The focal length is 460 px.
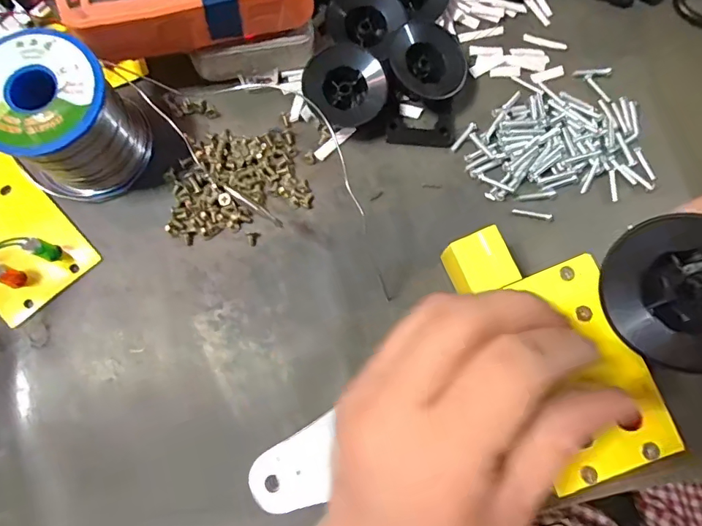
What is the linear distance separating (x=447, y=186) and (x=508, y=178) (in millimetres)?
36

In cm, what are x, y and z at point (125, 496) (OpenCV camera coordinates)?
(-11.4, 11.7, 23.1)

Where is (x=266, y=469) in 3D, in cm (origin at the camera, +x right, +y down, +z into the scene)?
(-4.3, 10.6, 23.5)

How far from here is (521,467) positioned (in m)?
0.143

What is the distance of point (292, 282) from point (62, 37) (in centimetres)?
16.9

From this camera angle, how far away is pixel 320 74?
0.889 feet

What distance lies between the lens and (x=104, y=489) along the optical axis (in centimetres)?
23.0

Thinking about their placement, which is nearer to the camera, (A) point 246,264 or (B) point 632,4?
(A) point 246,264

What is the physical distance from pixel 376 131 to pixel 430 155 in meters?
0.037

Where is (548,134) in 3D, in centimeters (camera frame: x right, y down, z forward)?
(12.1, -8.0, 28.6)

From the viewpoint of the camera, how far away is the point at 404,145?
0.939 feet

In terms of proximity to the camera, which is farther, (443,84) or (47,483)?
(443,84)

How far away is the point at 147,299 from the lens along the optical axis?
26.1 centimetres

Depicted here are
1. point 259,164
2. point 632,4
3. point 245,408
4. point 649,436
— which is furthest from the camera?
point 632,4

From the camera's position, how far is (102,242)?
27.0 cm

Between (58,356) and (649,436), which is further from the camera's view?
(58,356)

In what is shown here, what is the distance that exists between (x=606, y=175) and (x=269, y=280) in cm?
21.3

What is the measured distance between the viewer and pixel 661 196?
0.919 feet

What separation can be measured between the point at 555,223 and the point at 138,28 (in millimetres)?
254

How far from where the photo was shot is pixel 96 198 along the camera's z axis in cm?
27.5

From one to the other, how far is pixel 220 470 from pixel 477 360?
6.56 inches

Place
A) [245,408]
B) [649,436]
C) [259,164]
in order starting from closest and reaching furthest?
[649,436] → [245,408] → [259,164]

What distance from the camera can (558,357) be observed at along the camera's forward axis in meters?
0.136
